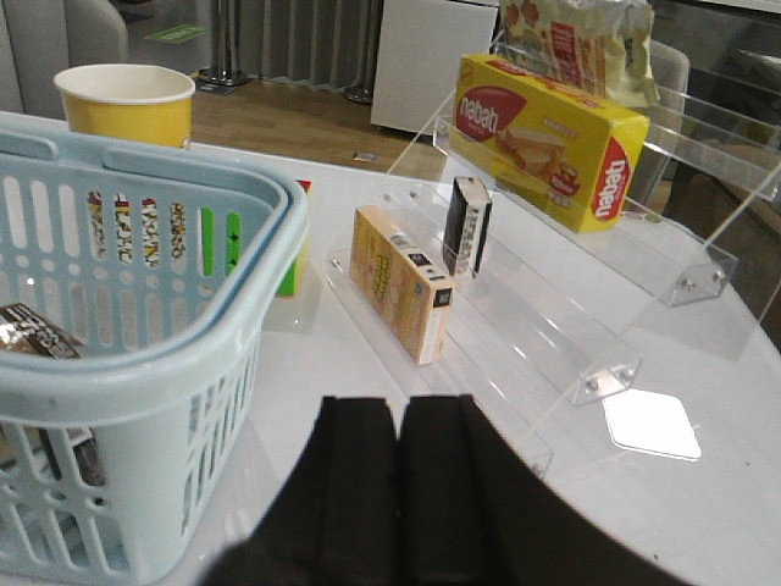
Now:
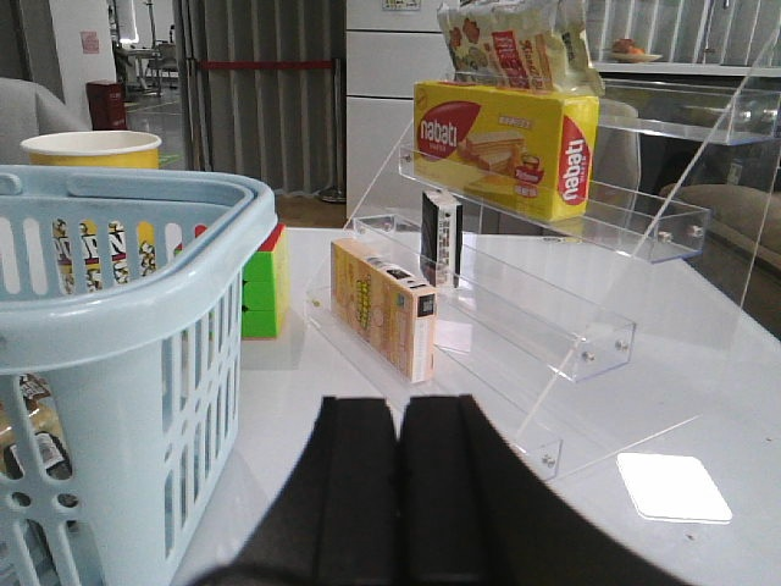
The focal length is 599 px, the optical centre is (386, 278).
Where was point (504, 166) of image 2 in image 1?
[541, 169]
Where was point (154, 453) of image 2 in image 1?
[178, 465]
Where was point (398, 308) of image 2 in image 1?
[415, 294]
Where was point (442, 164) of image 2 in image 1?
[478, 147]
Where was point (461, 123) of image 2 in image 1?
[504, 113]
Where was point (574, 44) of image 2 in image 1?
[635, 51]
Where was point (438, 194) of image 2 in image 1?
[470, 185]
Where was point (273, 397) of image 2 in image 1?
[286, 363]
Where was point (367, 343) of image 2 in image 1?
[380, 315]
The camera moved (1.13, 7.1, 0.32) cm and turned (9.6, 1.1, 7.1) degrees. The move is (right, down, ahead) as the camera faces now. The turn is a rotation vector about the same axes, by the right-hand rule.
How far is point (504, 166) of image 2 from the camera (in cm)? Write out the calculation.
Same point in image 1: (541, 169)
Lens distortion: small
With the camera's turn undone = (541, 169) rotated by (-9.6, -1.1, -7.1) degrees = (518, 253)
Shift in y = 253 - 166 = 87 px
Pixels from centre = 253 - 278 = -25 px
Depth = (focal length * move down - pixels from centre * move ahead) / shift = (599 * 7.1 - (-25) * 0.32) / 87 = (4252.9 - (-8)) / 87 = 4260.9 / 87 = 49.0 cm
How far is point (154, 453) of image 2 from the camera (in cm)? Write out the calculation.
Same point in image 1: (178, 465)
Lens distortion: small
With the camera's turn undone = (178, 465) rotated by (-9.6, -1.1, -7.1) degrees = (182, 612)
Shift in y = 612 - 453 = 159 px
Pixels from centre = 612 - 278 = 334 px
Depth = (focal length * move down - pixels from centre * move ahead) / shift = (599 * 7.1 - 334 * 0.32) / 159 = (4252.9 - 106.88) / 159 = 4146.02 / 159 = 26.1 cm
